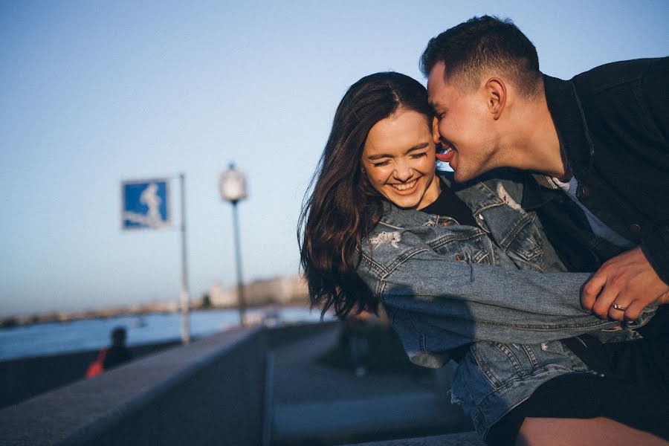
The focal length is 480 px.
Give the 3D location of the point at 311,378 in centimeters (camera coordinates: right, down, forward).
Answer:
(-56, 388, 1188)

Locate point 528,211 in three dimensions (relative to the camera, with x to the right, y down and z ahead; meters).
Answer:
(0.87, -0.05, 2.15)

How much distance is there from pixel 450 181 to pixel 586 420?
137 cm

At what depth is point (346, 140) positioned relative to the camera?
7.45ft

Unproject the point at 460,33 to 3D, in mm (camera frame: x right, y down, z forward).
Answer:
(601, -907, 2277)

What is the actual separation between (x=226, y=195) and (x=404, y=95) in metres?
9.75

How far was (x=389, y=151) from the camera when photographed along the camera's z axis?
89.2 inches

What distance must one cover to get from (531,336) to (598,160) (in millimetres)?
687

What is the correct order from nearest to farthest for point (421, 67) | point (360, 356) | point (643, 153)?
point (643, 153), point (421, 67), point (360, 356)

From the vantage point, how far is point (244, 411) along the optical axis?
4.62 meters

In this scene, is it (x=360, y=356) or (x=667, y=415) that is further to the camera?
(x=360, y=356)

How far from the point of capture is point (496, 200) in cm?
219

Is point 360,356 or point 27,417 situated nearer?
point 27,417

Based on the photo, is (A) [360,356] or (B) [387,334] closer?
(A) [360,356]

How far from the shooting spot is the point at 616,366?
168 cm

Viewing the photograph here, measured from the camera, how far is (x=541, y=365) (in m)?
1.57

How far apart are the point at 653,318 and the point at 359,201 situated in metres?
1.22

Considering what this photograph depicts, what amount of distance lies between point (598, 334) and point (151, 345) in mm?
10615

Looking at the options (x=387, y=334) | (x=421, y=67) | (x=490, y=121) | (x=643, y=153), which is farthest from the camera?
(x=387, y=334)

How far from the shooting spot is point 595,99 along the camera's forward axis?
1.72 m

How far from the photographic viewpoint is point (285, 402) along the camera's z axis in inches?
360

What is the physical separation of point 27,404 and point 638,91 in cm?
242

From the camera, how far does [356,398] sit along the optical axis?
9.02m
